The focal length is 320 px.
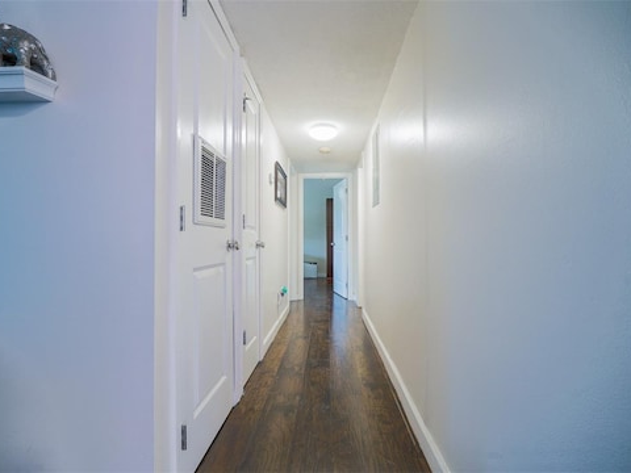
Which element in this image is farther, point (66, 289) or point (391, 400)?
point (391, 400)

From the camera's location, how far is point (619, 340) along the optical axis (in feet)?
1.58

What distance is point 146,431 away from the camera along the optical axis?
1.01m

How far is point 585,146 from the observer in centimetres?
54

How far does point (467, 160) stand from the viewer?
0.99 metres

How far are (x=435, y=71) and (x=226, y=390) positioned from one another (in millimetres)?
1768

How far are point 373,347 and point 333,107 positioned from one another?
2.15 m

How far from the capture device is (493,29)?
83cm

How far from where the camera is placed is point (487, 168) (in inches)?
34.5

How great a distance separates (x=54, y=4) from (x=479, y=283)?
1590 millimetres

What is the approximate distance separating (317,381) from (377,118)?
2267 mm

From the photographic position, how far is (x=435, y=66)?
1264mm

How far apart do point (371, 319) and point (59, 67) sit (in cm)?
303

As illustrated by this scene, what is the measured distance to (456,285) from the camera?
108 cm

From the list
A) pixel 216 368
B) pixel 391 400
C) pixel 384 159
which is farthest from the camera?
pixel 384 159

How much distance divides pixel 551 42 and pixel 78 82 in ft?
4.23

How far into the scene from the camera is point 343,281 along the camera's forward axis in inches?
215

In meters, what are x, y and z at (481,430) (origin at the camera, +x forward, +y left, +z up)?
(0.90, -0.46, -0.54)

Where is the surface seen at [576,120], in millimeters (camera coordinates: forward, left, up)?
(562, -459, 204)

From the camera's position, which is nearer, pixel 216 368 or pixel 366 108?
pixel 216 368

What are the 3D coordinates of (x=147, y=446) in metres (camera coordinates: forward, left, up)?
(1.01, 0.52, -0.65)

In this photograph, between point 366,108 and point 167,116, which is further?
point 366,108

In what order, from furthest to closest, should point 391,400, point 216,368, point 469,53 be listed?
1. point 391,400
2. point 216,368
3. point 469,53
